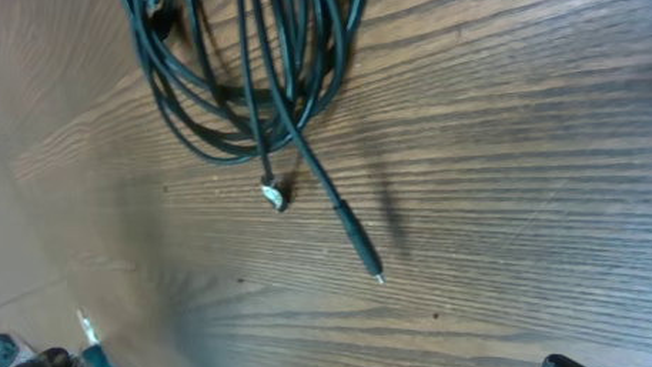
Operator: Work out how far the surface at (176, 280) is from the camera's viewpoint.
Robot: It's roughly 43.1 cm from the lens.
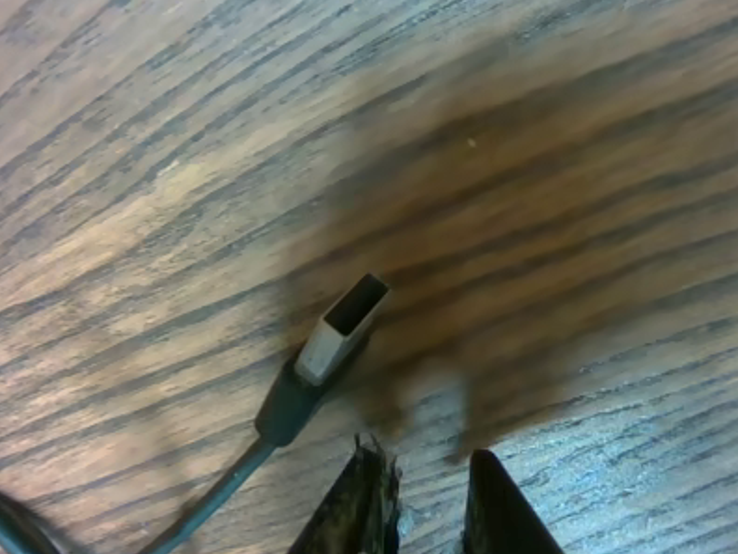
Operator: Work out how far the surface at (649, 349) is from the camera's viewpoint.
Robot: It's roughly 9.2 cm from the lens.
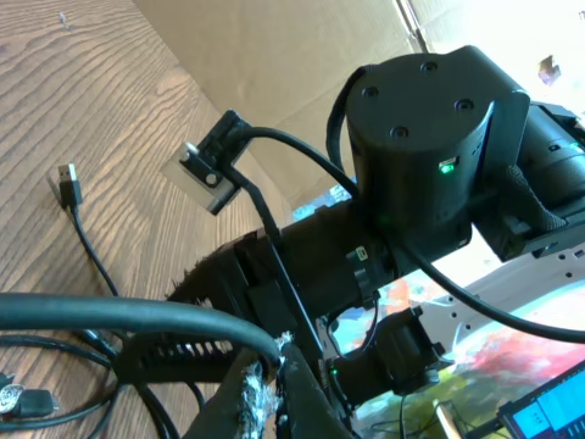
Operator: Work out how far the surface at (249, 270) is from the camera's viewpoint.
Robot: It's roughly 19.3 cm from the lens.
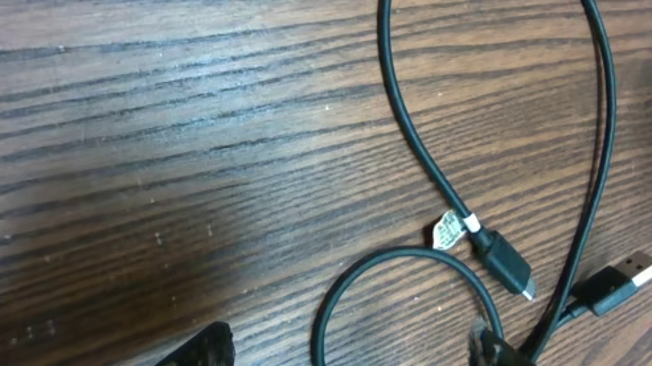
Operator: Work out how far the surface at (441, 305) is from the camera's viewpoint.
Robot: It's roughly 14.2 cm from the lens.
